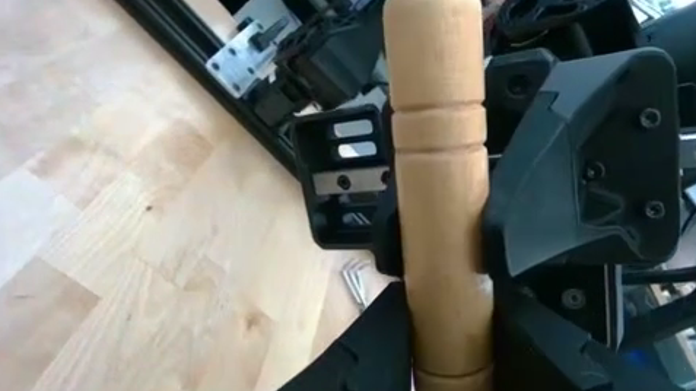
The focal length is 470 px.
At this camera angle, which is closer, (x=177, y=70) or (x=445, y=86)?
(x=445, y=86)

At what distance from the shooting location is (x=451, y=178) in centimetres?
8.1

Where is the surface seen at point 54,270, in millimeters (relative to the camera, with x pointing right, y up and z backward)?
(-191, -50, -327)

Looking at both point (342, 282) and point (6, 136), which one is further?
point (342, 282)

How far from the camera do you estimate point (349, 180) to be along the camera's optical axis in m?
0.193

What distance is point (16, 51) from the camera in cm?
39.3

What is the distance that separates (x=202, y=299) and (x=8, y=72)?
0.221m

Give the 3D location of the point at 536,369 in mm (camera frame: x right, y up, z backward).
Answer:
(29, -26, -68)

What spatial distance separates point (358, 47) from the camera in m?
0.517

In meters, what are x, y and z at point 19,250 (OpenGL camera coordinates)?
(-0.206, -0.035, -0.318)

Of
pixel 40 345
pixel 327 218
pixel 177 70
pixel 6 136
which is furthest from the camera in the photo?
pixel 177 70

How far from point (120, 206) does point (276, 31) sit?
1.193ft

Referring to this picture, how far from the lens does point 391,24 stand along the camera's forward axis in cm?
8.2

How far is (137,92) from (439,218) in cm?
45.1

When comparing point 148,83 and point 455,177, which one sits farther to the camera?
point 148,83

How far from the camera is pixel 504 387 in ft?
0.273

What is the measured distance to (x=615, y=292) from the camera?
0.518 ft

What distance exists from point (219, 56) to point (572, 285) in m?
0.498

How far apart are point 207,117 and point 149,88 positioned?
0.214 ft

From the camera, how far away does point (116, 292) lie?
349mm

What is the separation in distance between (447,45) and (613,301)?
5.06 inches

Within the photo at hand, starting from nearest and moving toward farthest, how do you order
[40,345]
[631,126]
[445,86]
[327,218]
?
1. [445,86]
2. [631,126]
3. [327,218]
4. [40,345]

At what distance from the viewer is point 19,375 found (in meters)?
0.281
